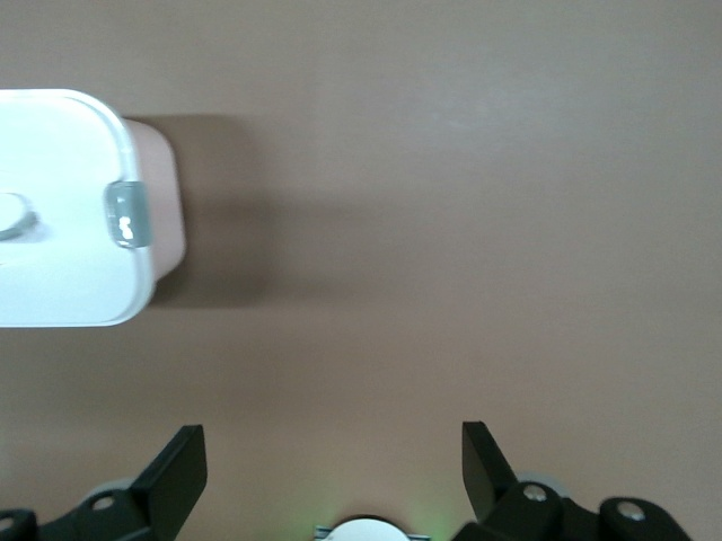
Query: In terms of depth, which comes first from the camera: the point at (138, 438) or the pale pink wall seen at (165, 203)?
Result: pale pink wall seen at (165, 203)
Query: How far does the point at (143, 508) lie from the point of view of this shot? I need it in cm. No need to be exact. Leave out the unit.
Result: 11
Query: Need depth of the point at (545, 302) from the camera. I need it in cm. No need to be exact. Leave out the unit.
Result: 58
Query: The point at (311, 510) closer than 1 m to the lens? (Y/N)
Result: Y
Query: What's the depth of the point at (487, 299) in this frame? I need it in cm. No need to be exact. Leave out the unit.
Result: 58
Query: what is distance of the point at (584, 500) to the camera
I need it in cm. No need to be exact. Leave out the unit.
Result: 65
